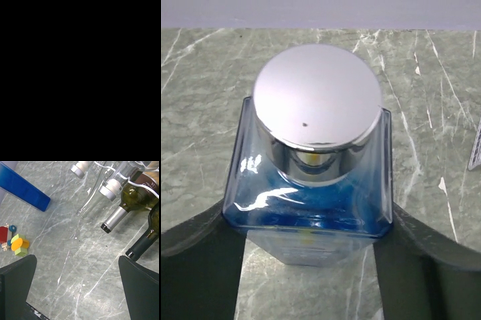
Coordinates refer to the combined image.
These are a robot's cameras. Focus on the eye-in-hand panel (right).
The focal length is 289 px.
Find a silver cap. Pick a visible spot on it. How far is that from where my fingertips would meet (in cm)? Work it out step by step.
Where the fingertips would meet: pixel (313, 196), depth ≈ 14.9 cm
Silver cap: pixel (317, 93), depth ≈ 8.0 cm
Ahead = object depth - fingertip depth = 8.0 - 14.9 = -6.9 cm
Right of the fingertips ≈ 0.4 cm
Down from the fingertips ≈ -3.6 cm
Distance = √(ahead² + right² + down²) = √((-6.9)² + 0.4² + (-3.6)²) = 7.8 cm
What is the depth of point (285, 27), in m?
0.49
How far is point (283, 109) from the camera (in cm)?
7.8
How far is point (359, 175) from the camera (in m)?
0.10
